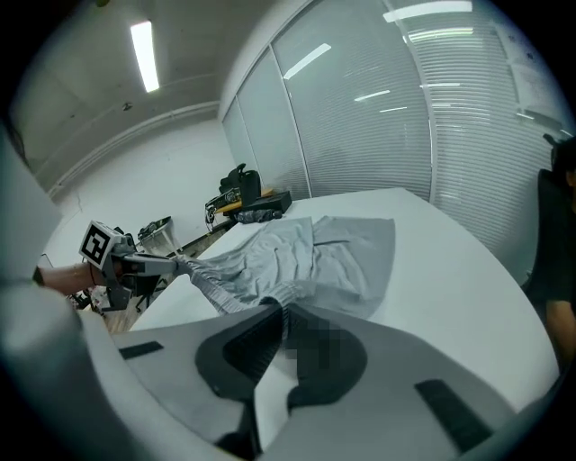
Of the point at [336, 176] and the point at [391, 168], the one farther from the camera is the point at [336, 176].
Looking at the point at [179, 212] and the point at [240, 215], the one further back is the point at [179, 212].
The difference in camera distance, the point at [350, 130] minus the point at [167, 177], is -137.3 cm.
